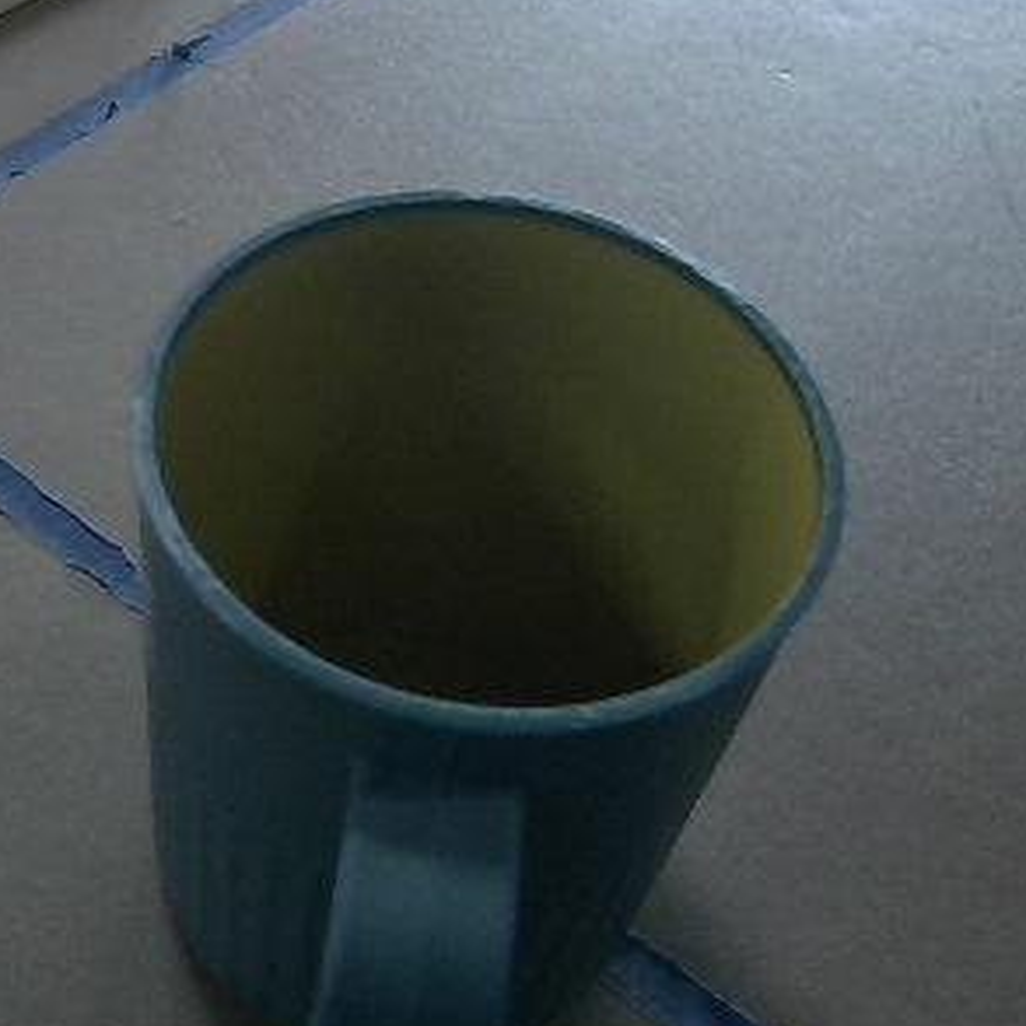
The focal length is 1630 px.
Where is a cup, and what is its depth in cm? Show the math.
Position in the image: (484, 470)
Endpoints: (204, 966), (619, 227)
Span in pixels = √((619 − 204)² + (966 − 227)²) = 848 px
Physical span ≈ 11.9 cm
Distance from the camera = focal length × physical span / span in pixels = 1630 × 11.9 / 848 = 22.9 cm
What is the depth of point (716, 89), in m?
0.41
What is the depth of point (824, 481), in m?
0.19
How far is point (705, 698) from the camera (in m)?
0.17
